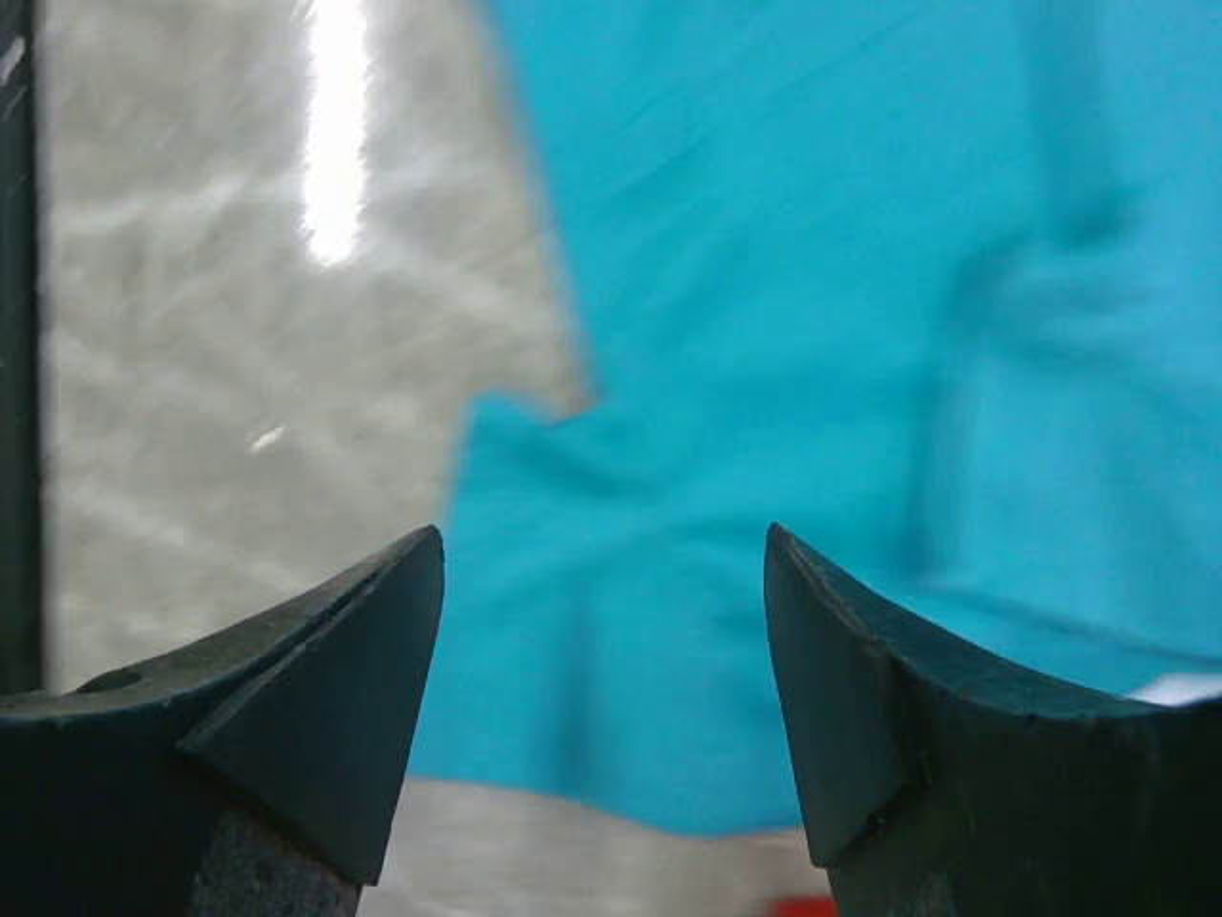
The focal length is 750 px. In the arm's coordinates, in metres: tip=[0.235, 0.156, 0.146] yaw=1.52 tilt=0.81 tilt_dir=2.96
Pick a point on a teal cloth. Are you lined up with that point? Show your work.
Teal cloth: pixel (778, 176)
Spot straight below the gripper: (565, 474)
Offset right in the picture ≈ 0.084 m
Offset up in the picture ≈ 0.116 m
Picture right, in the arm's axes = (cos(yaw), sin(yaw)) = (cos(1.52), sin(1.52)) = (0.051, 0.999)
Picture up, in the arm's axes = (-sin(yaw), cos(yaw)) = (-0.999, 0.051)
Move = offset right × picture right + offset up × picture up = 0.084 × (0.051, 0.999) + 0.116 × (-0.999, 0.051) = (-0.112, 0.090) m
Goal = tip + move = (0.235, 0.156) + (-0.112, 0.090) = (0.123, 0.246) m
Length of the move = √((-0.112)² + 0.090²) = 0.144 m
Lined up (within 0.02 m)? 0.144 ≥ 0.02, so no
